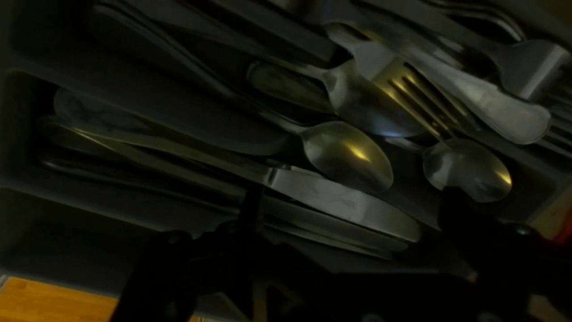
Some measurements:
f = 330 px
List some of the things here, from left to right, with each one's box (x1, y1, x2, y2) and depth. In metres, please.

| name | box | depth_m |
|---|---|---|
| gray cutlery tray | [0, 0, 571, 271] | 0.150 |
| silver metal spoon | [100, 6, 393, 195] | 0.204 |
| silver metal fork | [325, 24, 480, 132] | 0.178 |
| silver metal spoon | [388, 138, 512, 203] | 0.215 |

